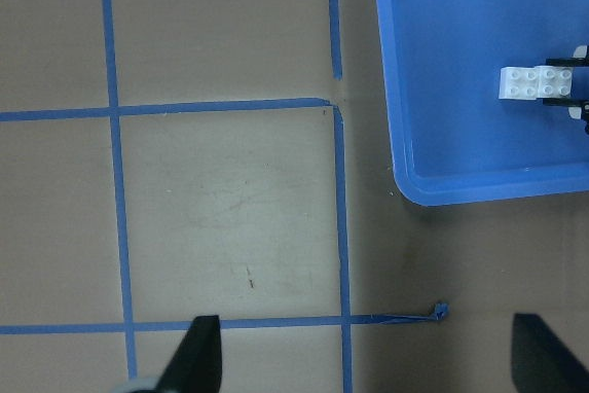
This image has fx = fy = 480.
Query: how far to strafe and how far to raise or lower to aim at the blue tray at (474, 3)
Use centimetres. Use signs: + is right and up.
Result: 13.7, 17.3
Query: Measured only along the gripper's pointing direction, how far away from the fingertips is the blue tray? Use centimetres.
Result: 35.7
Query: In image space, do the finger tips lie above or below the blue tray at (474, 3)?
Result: below
